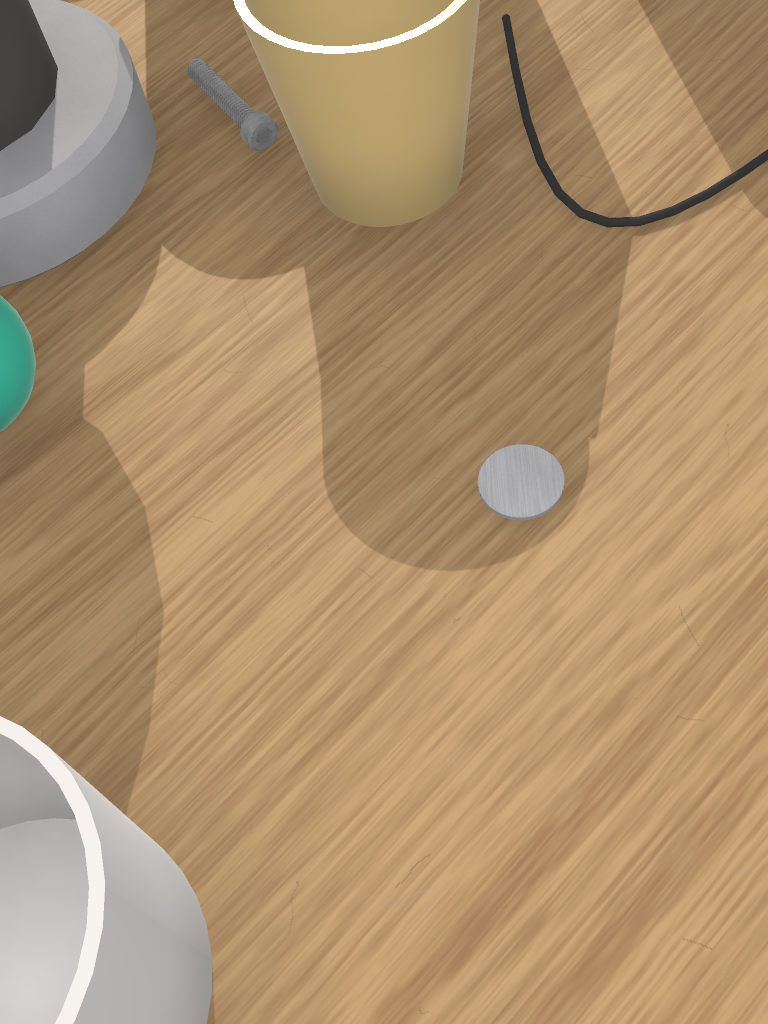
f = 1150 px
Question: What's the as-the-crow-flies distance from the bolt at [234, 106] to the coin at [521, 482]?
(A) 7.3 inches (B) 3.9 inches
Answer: (A) 7.3 inches

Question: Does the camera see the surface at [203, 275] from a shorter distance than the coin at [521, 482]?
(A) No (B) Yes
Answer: (A) No

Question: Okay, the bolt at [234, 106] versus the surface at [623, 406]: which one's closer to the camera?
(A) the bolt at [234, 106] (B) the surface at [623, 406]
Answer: (B) the surface at [623, 406]

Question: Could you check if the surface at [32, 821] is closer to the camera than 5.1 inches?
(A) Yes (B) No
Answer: (B) No

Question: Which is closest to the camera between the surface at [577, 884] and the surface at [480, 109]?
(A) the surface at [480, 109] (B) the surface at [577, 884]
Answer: (B) the surface at [577, 884]

